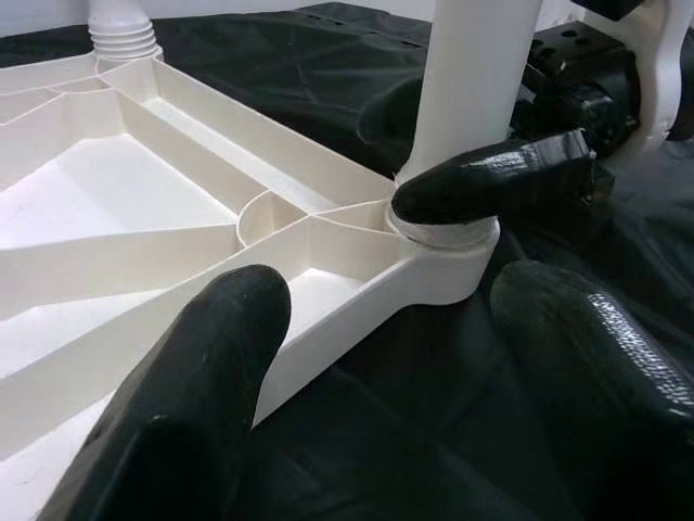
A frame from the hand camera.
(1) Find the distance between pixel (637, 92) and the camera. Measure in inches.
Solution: 6.4 in
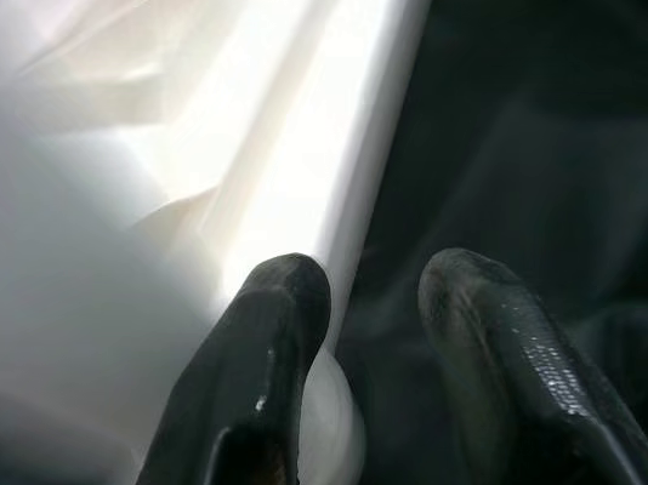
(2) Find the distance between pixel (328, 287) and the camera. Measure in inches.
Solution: 3.7 in
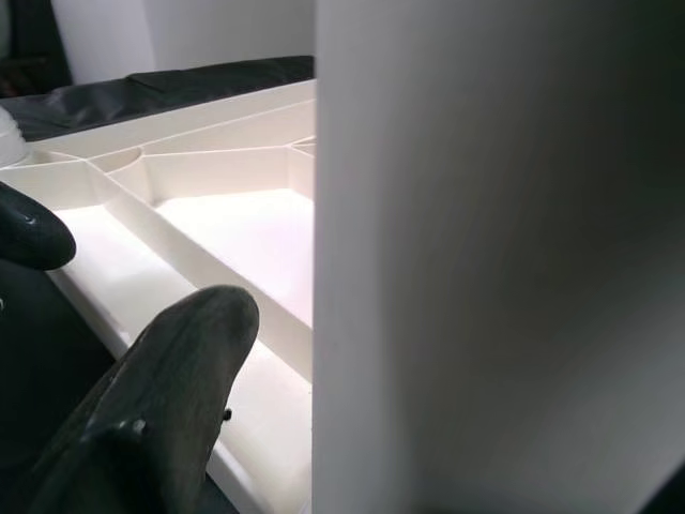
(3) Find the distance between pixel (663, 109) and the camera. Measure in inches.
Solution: 1.6 in
